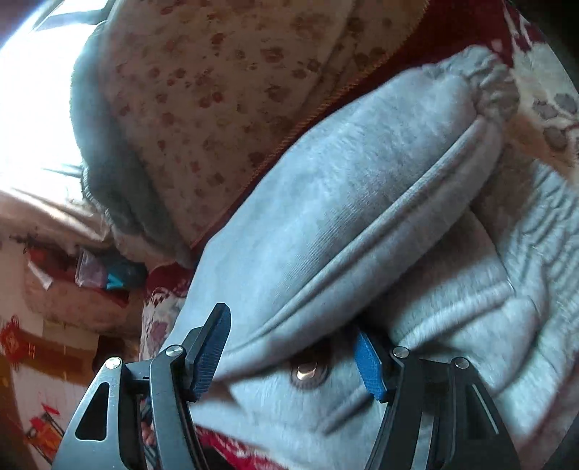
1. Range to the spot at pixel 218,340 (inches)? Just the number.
3.9
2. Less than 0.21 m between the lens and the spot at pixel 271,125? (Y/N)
N.
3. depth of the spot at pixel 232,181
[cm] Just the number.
36.6
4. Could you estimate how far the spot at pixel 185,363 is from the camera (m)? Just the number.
0.072
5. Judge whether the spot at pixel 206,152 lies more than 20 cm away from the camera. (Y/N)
Y.
